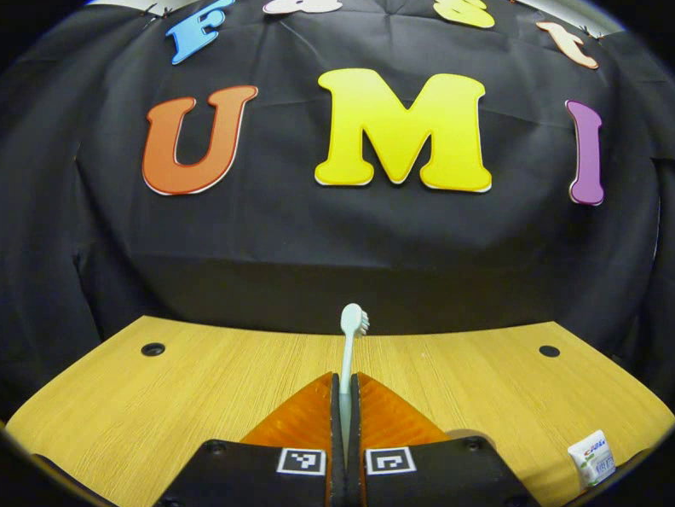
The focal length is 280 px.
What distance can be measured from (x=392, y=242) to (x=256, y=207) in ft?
0.834

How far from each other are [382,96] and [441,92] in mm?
122

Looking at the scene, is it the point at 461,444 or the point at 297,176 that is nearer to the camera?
the point at 461,444

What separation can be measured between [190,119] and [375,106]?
0.384m

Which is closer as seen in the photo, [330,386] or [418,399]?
[330,386]

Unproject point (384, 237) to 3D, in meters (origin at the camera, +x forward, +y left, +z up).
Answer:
(0.470, -0.082, 0.032)

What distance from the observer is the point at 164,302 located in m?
0.524

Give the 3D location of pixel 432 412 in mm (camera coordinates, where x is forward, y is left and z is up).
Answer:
(290, -126, -240)

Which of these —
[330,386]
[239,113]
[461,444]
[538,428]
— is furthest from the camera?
[239,113]

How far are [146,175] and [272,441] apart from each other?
0.622 meters

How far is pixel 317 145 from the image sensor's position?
1.509 feet

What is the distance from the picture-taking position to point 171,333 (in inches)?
18.01

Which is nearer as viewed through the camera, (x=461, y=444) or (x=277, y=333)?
(x=461, y=444)

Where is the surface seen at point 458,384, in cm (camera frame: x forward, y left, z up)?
(34.2, -18.4, -22.6)

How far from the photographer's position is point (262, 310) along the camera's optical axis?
507 millimetres

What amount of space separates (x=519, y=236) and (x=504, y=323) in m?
0.215

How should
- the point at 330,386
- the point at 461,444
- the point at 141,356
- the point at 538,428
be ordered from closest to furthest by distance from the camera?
1. the point at 461,444
2. the point at 330,386
3. the point at 538,428
4. the point at 141,356

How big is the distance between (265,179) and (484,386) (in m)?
0.545

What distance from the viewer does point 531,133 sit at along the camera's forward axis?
16.37 inches

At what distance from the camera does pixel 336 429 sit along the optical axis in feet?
0.274

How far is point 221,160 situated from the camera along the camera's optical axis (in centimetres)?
46.8

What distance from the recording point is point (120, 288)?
0.520 m

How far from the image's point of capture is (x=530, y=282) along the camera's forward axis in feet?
1.544
